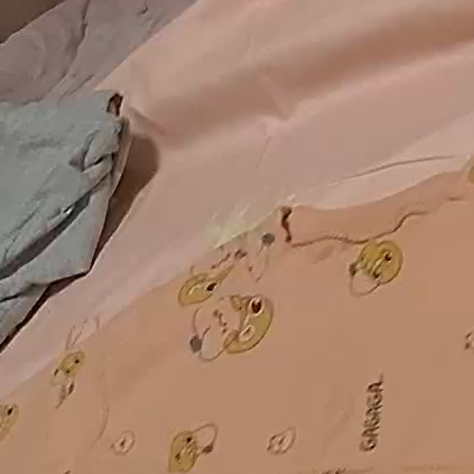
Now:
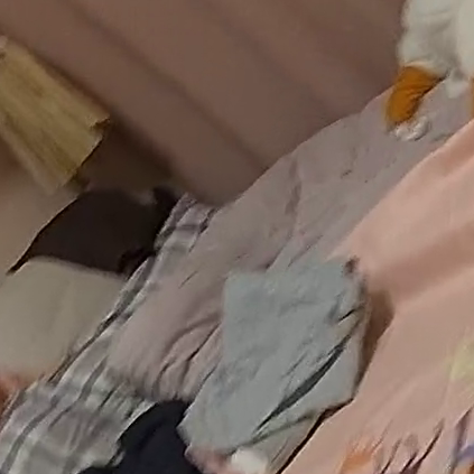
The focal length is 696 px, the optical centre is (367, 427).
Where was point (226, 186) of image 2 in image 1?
[11, 20]
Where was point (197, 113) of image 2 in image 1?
out of view
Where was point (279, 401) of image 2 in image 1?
out of view
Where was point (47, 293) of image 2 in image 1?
out of view
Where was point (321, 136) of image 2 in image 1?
out of view
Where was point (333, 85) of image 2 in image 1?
out of view
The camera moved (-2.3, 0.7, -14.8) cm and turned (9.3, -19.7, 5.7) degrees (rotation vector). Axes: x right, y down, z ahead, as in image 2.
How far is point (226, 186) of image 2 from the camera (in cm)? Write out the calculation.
Match in image 1: (11, 20)
Lens distortion: too large to triangulate
Depth: about 160.1 cm
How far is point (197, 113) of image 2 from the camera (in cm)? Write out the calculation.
Match in image 1: out of view, so can't triangulate
Depth: about 145.5 cm
